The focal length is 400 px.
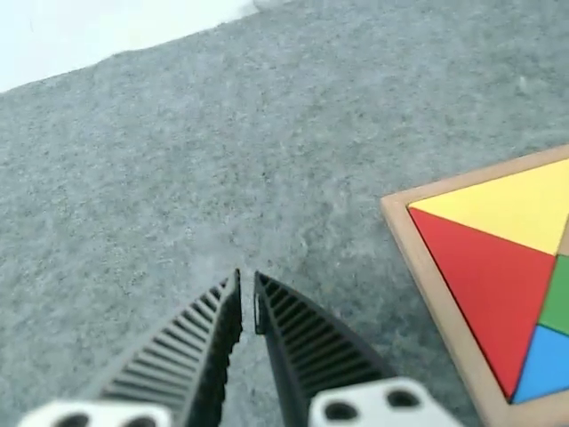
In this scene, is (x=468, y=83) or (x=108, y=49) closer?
(x=468, y=83)

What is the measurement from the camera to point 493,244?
6.90 inches

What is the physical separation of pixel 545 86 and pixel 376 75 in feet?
0.314

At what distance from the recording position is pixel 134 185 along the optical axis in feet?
0.839

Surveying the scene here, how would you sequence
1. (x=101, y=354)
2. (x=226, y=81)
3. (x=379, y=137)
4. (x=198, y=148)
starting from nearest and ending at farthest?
(x=101, y=354) < (x=379, y=137) < (x=198, y=148) < (x=226, y=81)

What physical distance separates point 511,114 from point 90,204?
0.254 m

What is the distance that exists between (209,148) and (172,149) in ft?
0.088

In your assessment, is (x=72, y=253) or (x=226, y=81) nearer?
(x=72, y=253)

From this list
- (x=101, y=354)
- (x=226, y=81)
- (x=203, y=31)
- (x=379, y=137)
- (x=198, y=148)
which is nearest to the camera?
(x=101, y=354)

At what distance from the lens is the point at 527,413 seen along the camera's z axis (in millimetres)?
141

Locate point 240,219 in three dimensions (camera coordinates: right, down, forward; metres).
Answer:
(-0.024, 0.002, 0.223)

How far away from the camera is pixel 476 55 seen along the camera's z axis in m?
0.250

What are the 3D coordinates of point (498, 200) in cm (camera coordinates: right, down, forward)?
(9.9, -0.7, 18.5)

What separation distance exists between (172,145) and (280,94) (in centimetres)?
8.1

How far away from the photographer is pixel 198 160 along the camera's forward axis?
0.839ft

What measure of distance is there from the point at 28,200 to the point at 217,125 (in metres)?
0.135

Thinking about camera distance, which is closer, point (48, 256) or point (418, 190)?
point (418, 190)

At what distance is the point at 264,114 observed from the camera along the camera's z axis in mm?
266

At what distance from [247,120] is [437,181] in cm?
12.9

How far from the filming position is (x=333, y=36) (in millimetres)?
294

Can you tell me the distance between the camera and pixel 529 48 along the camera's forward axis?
0.802 feet

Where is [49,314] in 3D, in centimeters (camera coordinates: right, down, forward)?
(-12.4, 5.2, 21.4)

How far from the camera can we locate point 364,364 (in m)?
0.086
